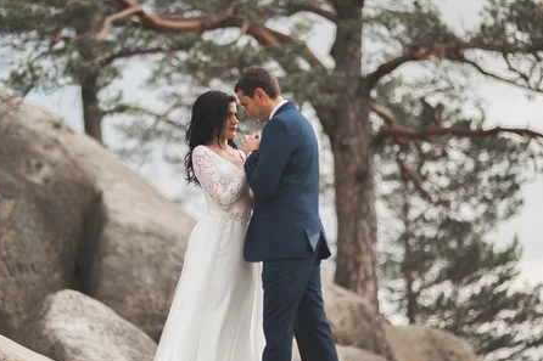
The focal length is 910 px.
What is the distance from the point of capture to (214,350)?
5.68 metres

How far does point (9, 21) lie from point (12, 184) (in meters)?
2.25

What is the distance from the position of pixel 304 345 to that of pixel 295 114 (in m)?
1.42

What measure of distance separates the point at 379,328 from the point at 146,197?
3.94 metres

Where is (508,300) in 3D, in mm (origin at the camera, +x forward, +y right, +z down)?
(19763, 5083, 2591)

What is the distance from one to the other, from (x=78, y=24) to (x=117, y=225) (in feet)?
12.0

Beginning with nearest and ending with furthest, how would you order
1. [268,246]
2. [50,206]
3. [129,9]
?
1. [268,246]
2. [50,206]
3. [129,9]

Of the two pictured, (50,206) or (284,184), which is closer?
(284,184)

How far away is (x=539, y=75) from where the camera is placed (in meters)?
13.3

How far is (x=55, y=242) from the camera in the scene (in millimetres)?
11746

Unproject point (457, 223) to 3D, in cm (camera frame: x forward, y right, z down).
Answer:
(1640, 331, 76)

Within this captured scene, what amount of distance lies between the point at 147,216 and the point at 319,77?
11.8 feet

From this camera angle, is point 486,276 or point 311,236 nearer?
point 311,236

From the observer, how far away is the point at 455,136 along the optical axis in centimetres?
1550

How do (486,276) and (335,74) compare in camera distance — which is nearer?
(335,74)

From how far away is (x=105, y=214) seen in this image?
11785 mm

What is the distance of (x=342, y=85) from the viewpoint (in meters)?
14.4

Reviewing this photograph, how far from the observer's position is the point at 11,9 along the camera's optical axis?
12231mm

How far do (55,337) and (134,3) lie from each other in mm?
7053

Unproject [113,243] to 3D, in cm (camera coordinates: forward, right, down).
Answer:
(1140, -199, 80)

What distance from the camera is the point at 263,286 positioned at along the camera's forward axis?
547cm

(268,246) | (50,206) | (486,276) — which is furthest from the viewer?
(486,276)

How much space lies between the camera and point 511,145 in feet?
48.4
